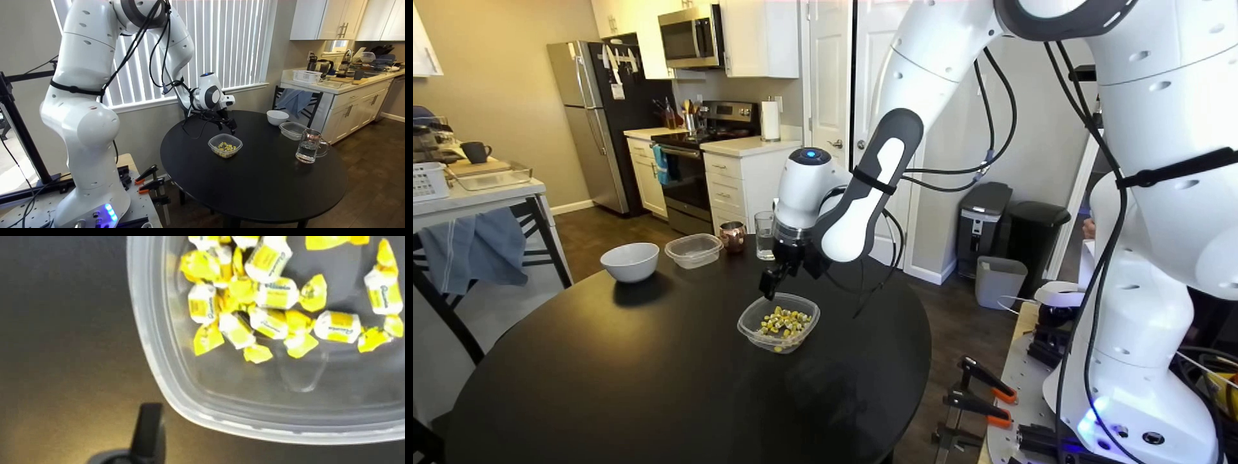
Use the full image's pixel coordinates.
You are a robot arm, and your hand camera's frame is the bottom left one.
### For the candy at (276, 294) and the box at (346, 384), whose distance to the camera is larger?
The box.

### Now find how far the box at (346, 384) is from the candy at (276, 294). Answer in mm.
86mm.

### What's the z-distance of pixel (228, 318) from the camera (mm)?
270mm.

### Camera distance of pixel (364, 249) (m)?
0.250m.

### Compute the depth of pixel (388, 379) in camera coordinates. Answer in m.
0.291m.

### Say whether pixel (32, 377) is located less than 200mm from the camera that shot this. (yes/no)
No.

